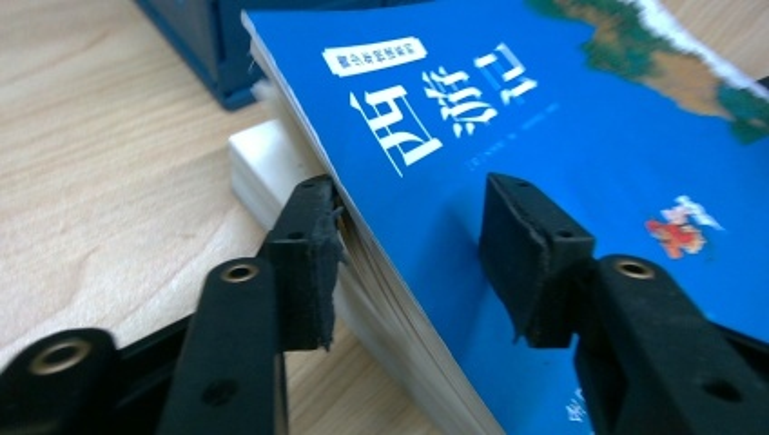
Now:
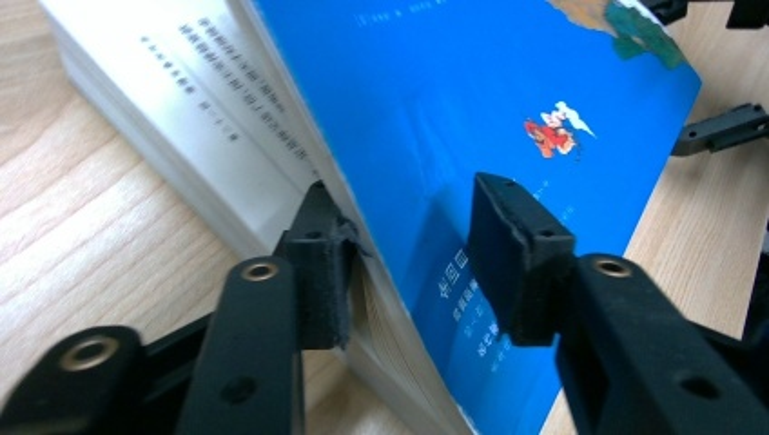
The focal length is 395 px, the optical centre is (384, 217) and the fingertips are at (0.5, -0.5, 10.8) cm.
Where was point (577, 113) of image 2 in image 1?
[702, 207]
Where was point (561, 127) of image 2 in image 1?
[687, 224]
